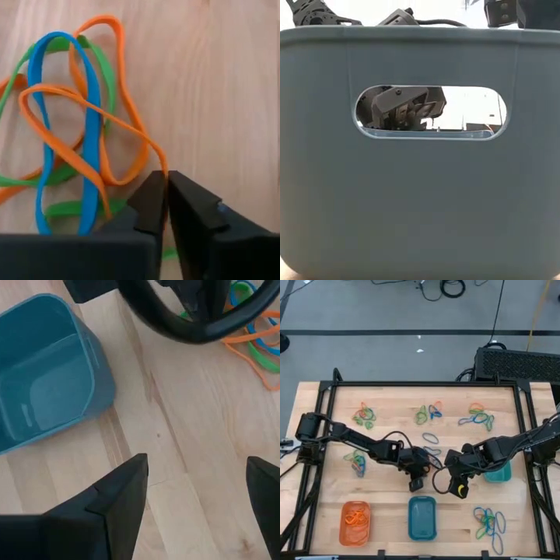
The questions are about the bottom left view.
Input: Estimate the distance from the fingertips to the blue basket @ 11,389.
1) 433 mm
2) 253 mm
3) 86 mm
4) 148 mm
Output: 2
